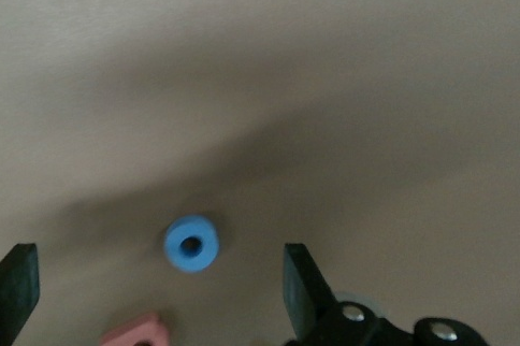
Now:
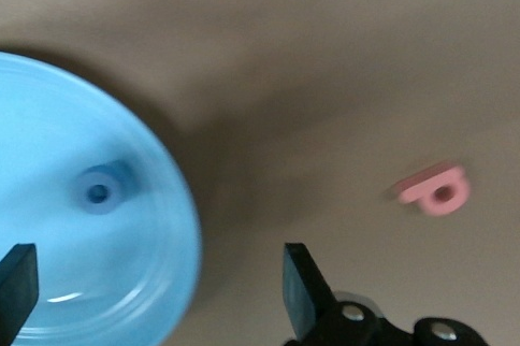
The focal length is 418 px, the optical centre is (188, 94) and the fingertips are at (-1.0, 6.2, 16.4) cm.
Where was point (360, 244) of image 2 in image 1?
out of view
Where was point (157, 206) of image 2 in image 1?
out of view
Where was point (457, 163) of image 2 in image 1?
[158, 315]
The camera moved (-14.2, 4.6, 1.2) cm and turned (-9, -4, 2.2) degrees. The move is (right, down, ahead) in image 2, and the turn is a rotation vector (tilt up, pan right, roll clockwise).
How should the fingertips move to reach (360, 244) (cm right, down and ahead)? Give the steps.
Match in image 1: out of view, so can't triangulate
Estimated depth ≈ 23.2 cm
Right of the camera ≈ 9.7 cm
Down from the camera ≈ 8.4 cm
From the fingertips = (right, down, depth) - fingertips = (9.7, 8.4, 23.2) - (-1.0, 6.2, 16.4) = (10.7, 2.2, 6.8) cm
Between the fingers? no
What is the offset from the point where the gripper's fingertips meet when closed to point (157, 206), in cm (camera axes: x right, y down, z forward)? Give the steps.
Match in image 1: out of view, so can't triangulate
Estimated depth ≈ 21.4 cm
Right of the camera = (x - centre x) × depth / focal length = (157 - 188) × 21.4 / 418 = -1.6 cm
Down from the camera = (y - centre y) × depth / focal length = (206 - 94) × 21.4 / 418 = 5.7 cm
From the fingertips = (right, down, depth) - fingertips = (-1.6, 5.7, 21.4) - (-1.0, 6.2, 16.4) = (-0.6, -0.5, 5.0) cm
Between the fingers? no
